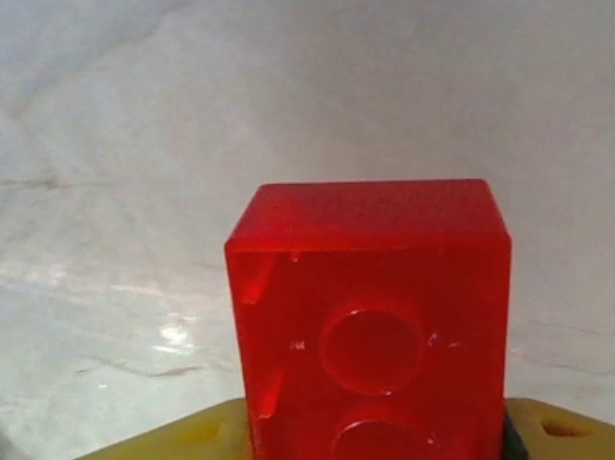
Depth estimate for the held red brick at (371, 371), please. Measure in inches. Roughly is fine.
3

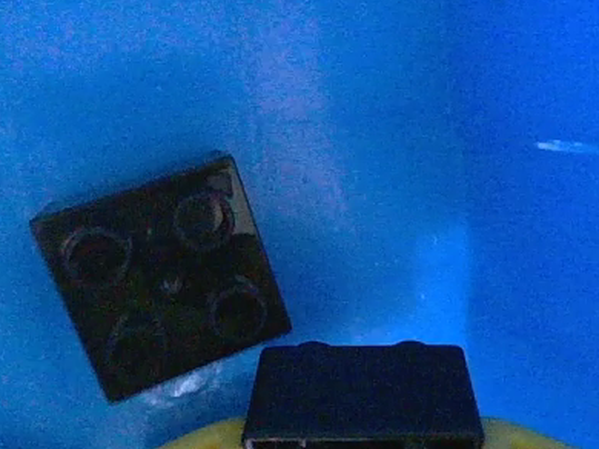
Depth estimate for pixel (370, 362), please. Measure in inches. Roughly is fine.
4

